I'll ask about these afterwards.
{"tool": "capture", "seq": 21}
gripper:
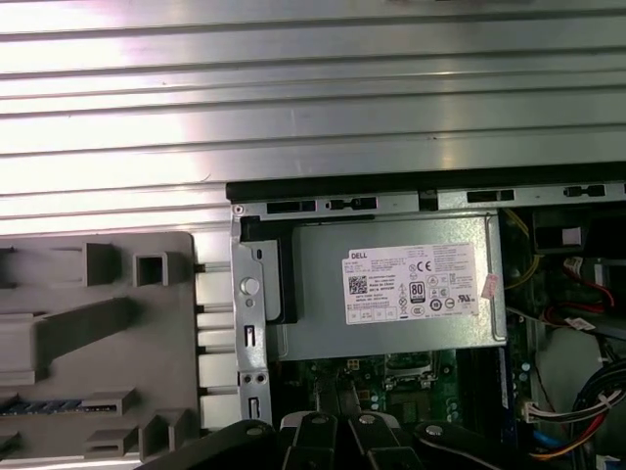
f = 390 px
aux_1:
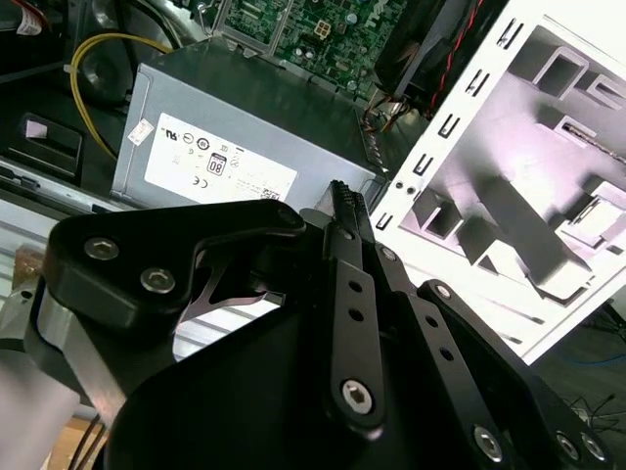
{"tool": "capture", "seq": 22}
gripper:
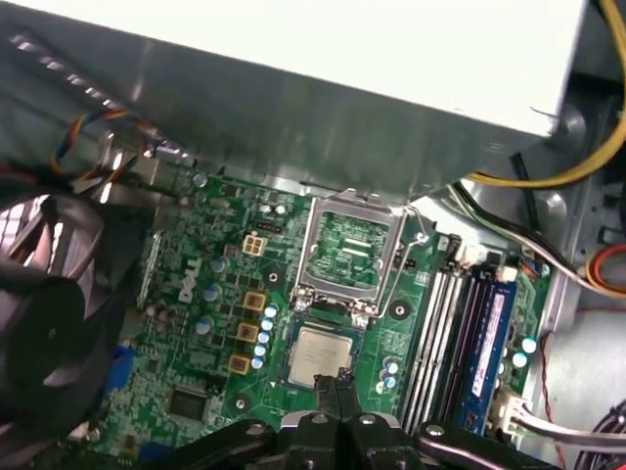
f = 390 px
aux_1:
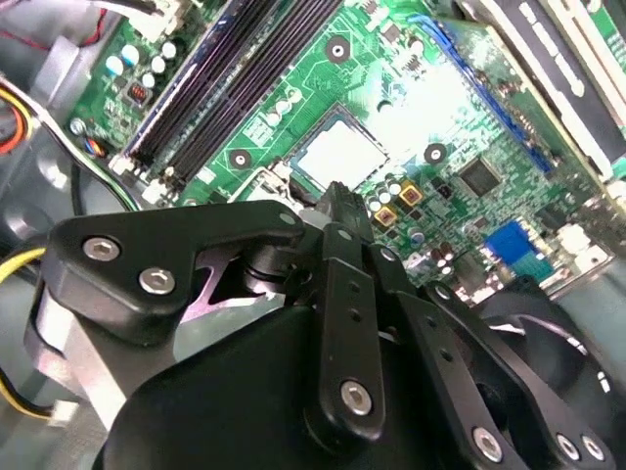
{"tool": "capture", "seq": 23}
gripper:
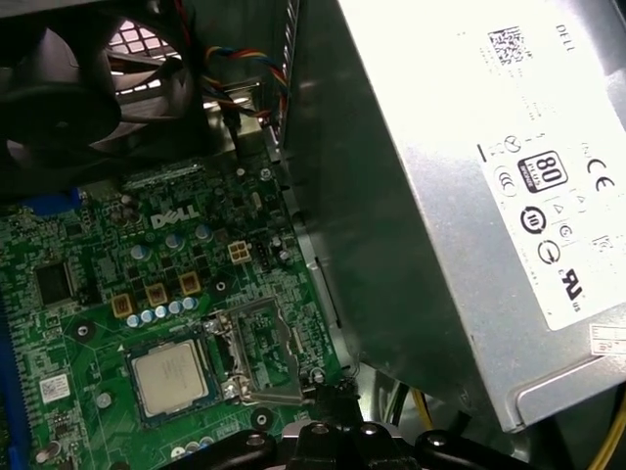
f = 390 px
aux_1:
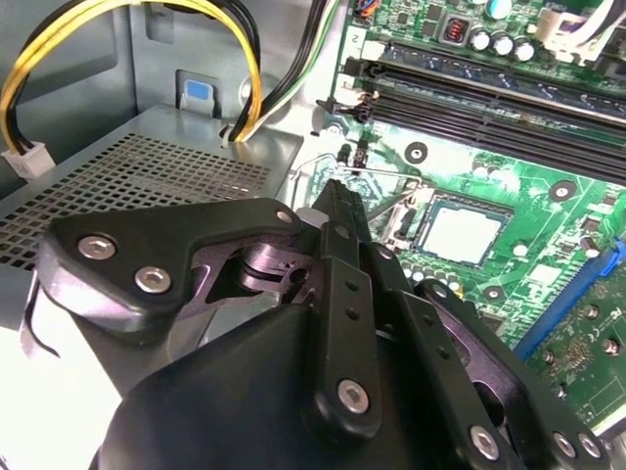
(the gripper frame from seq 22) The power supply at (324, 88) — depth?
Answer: 8.9 cm
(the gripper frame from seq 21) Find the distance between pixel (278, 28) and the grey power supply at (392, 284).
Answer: 30.1 cm
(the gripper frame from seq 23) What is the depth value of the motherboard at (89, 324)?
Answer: 20.6 cm
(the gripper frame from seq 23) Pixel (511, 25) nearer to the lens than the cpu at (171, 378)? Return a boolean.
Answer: true
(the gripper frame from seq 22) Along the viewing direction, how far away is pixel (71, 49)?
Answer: 10.4 cm
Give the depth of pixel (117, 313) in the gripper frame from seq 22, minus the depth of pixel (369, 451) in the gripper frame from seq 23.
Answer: 7.6 cm
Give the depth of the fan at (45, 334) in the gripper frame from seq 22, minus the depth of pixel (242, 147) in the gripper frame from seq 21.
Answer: -25.8 cm
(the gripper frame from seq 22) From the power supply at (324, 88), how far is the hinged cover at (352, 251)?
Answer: 14.4 cm
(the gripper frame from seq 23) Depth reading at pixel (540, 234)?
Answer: 9.1 cm
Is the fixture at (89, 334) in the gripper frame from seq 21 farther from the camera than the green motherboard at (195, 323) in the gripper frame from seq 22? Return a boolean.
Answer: true
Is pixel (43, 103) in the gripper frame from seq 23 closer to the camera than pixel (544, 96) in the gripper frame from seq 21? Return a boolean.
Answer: true
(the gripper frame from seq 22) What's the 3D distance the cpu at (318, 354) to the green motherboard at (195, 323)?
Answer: 7.1 cm
